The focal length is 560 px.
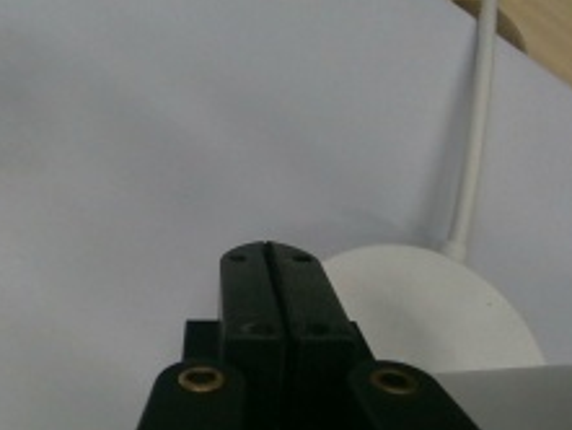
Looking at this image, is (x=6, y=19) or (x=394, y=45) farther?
(x=394, y=45)

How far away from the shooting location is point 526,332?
0.19 metres

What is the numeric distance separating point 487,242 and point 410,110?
5.9cm

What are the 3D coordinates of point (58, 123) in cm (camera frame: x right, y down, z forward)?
(-7.8, -3.2, 18.6)

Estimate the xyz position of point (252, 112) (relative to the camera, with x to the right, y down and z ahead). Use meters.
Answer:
(-0.013, -0.038, 0.210)

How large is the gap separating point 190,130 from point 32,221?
6.3cm

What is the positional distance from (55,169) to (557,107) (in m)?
0.20

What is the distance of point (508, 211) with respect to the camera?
0.765 feet

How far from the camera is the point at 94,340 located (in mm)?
169

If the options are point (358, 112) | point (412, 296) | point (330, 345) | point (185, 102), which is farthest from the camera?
point (358, 112)

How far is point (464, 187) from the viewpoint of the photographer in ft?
0.72

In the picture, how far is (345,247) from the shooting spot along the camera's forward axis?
20.5 centimetres

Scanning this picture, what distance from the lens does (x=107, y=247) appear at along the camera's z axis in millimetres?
179

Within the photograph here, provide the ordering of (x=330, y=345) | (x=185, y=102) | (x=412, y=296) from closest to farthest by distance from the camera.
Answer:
(x=330, y=345) → (x=412, y=296) → (x=185, y=102)

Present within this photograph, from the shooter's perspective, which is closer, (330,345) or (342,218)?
(330,345)

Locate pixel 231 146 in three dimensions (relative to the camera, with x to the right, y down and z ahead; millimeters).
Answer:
(-20, -25, 204)

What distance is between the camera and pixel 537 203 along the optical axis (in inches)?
9.38

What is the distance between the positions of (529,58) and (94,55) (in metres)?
0.18

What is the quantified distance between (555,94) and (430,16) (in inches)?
2.43

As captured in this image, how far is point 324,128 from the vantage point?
218 mm

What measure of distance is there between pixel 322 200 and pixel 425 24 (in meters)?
0.10

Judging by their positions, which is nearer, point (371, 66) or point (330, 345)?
point (330, 345)

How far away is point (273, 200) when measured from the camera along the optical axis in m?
0.20
